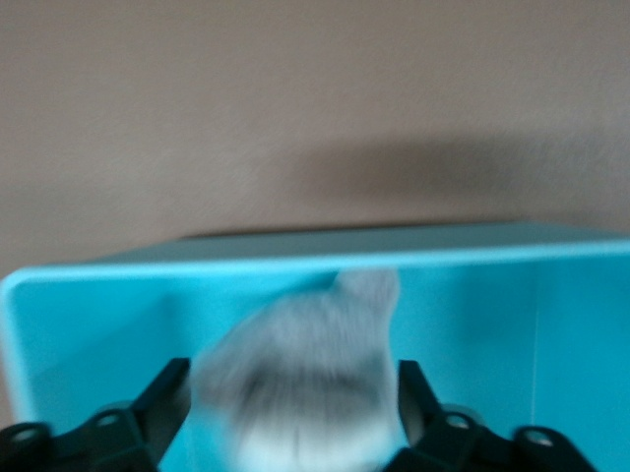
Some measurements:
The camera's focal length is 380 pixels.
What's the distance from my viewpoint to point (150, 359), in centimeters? Approx. 21.1 cm.
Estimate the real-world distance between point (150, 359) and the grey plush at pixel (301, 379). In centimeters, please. Approx. 10.1 cm.
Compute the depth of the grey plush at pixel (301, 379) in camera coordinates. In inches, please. Approx. 6.3 in.
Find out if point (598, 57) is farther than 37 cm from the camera No.
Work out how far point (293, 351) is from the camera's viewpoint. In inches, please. Approx. 6.6 in.
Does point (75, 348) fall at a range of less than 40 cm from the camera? Yes.
